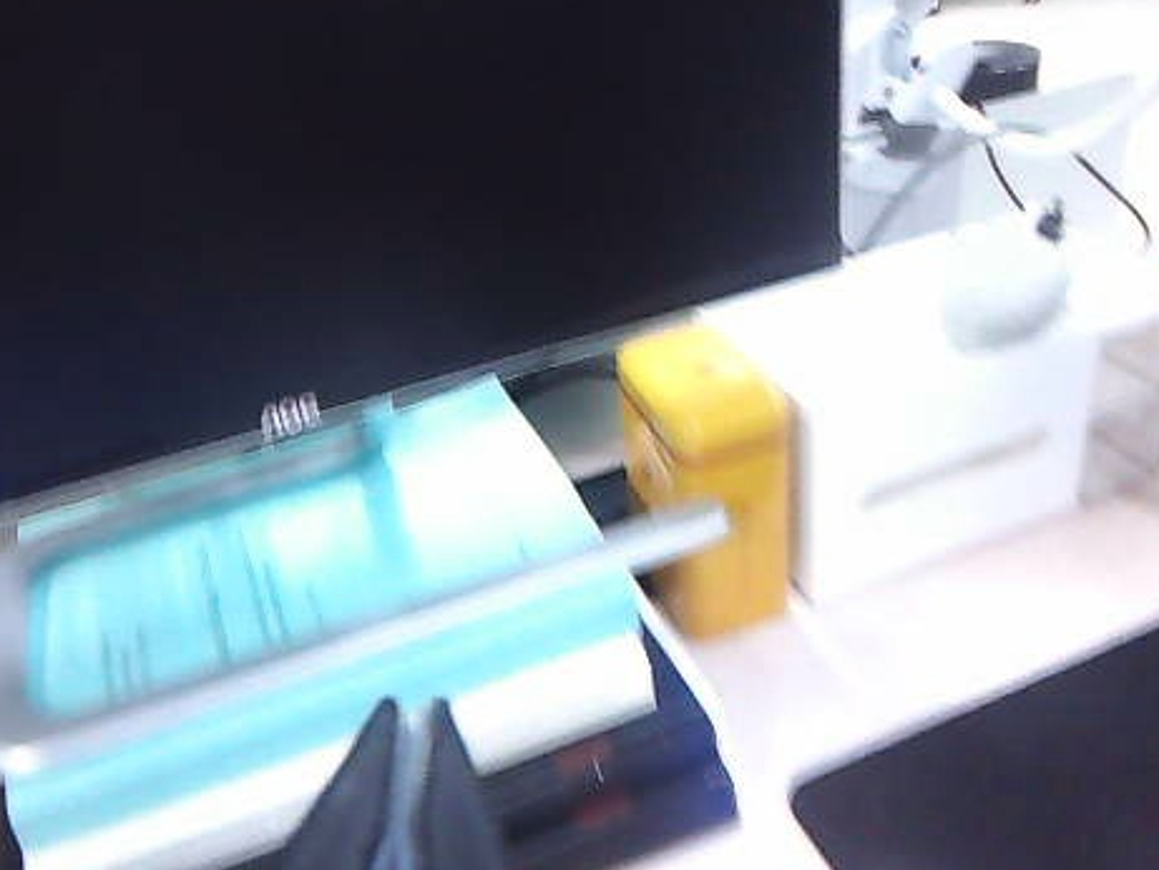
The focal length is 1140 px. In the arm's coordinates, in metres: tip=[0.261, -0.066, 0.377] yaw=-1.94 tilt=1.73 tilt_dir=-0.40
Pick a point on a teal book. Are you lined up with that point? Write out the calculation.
Teal book: pixel (305, 602)
Where the gripper would land if lowered straight down: below the picture
Offset right in the picture ≈ -0.122 m
Offset up in the picture ≈ 0.331 m
Picture right, in the arm's axes = (cos(yaw), sin(yaw)) = (cos(-1.94), sin(-1.94)) = (-0.361, -0.933)
Picture up, in the arm's axes = (-sin(yaw), cos(yaw)) = (0.933, -0.361)
Move = offset right × picture right + offset up × picture up = -0.122 × (-0.361, -0.933) + 0.331 × (0.933, -0.361) = (0.353, -0.006) m
Goal = tip + move = (0.261, -0.066) + (0.353, -0.006) = (0.614, -0.072) m
Distance to move = √(0.353² + (-0.006)²) = 0.353 m
Lined up (within 0.02 m)? 0.353 ≥ 0.02, so no
